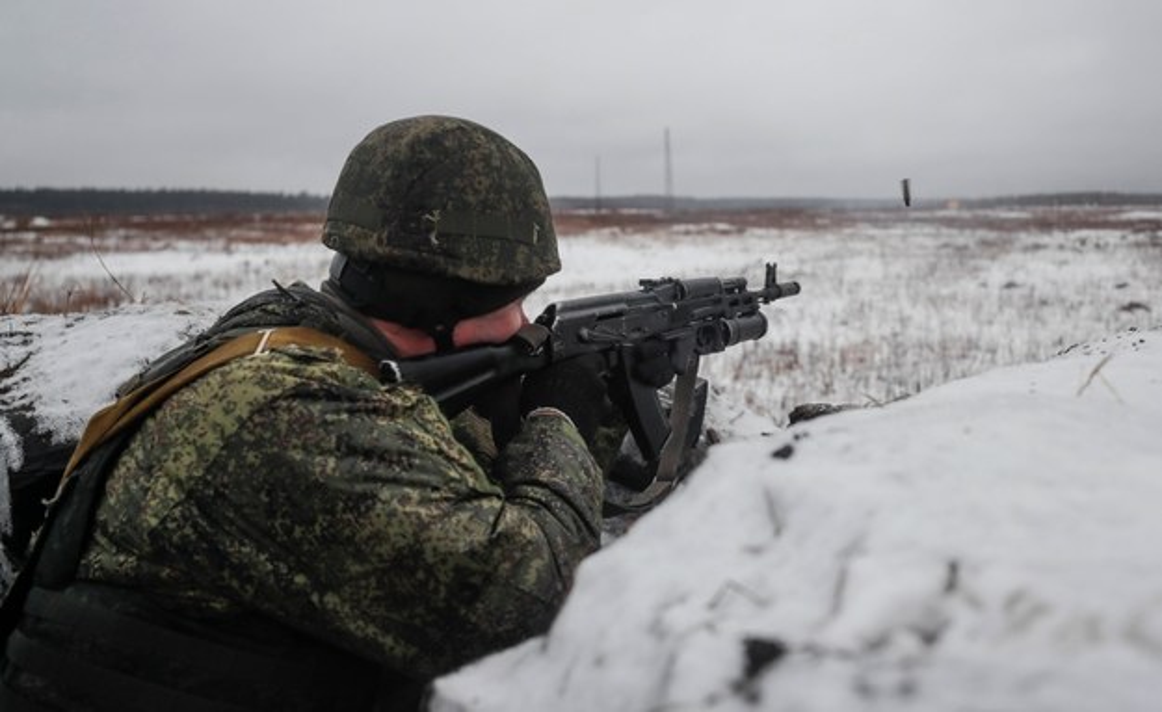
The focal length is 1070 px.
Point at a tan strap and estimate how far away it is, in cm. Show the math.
Position in the image: (199, 369)
Edge pixels: (73, 450), (341, 339)
Apparent size = √((341 − 73)² + (450 − 339)²) = 290 px
Real size ≈ 27.2 cm
Depth = focal length × real size ÷ apparent size = 1070 × 27.2 ÷ 290 = 100.4 cm
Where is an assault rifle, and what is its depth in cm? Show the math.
Position in the image: (620, 342)
Edge pixels: (389, 380), (798, 290)
Apparent size = √((798 − 389)² + (380 − 290)²) = 419 px
Real size ≈ 64.8 cm
Depth = focal length × real size ÷ apparent size = 1070 × 64.8 ÷ 419 = 165.5 cm
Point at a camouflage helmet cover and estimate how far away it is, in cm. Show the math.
Position in the image: (443, 205)
Edge pixels: (337, 183), (553, 229)
Apparent size = √((553 − 337)² + (229 − 183)²) = 221 px
Real size ≈ 24.2 cm
Depth = focal length × real size ÷ apparent size = 1070 × 24.2 ÷ 221 = 117.2 cm
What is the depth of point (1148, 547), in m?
0.650
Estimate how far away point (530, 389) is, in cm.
131.0
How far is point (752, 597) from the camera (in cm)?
68.9
